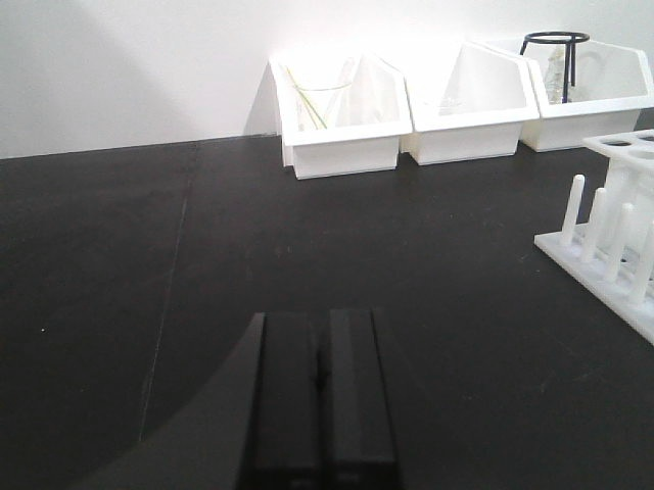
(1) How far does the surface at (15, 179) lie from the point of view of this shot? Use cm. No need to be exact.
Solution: About 69 centimeters.
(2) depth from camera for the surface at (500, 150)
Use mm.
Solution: About 650 millimeters from the camera.
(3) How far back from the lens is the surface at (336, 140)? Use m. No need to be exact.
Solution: Looks like 0.59 meters.
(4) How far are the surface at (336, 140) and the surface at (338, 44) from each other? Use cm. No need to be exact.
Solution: 25 centimeters or so.
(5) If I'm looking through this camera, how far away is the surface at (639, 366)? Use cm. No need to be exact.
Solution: Depth: 32 centimeters.
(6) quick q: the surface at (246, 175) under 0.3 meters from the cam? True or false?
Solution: false
